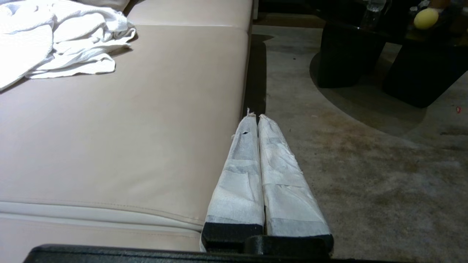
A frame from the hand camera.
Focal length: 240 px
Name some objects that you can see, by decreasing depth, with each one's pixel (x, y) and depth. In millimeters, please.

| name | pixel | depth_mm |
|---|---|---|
| black coffee table | [427, 63] | 1072 |
| yellow ball | [426, 18] | 820 |
| white cloth | [39, 38] | 631 |
| beige leather sofa | [134, 155] | 408 |

